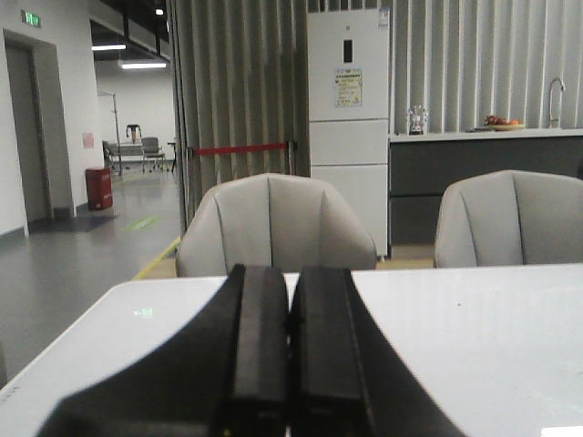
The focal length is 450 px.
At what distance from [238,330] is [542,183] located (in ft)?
3.815

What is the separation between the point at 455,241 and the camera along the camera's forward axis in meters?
1.010

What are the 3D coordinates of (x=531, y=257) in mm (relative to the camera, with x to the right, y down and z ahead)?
(562, 139, 1058)

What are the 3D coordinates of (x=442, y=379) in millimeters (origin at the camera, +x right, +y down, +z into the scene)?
(172, 208, 517)

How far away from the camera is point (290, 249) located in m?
1.156

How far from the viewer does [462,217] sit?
1.044 meters

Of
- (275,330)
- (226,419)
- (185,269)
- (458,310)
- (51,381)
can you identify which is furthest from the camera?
(185,269)

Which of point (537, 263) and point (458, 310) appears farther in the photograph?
point (537, 263)

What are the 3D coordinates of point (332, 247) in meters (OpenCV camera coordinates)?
(0.102, 0.122, 1.113)

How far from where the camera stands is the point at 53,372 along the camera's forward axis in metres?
0.570

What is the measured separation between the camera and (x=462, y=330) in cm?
63.3

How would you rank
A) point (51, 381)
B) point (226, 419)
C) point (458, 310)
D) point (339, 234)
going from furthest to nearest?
point (339, 234), point (458, 310), point (51, 381), point (226, 419)

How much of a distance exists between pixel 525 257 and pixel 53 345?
3.242ft

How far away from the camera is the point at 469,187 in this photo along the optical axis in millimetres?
1075

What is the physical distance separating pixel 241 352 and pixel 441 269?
86.3cm

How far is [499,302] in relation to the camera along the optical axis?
2.357 feet

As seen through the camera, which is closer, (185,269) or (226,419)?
(226,419)

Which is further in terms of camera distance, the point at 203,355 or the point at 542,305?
the point at 542,305

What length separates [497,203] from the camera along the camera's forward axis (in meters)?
1.070

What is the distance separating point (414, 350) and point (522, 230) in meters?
0.636

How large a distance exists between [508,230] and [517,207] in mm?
64

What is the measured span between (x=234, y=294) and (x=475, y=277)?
0.823 m

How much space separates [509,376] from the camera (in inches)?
20.27
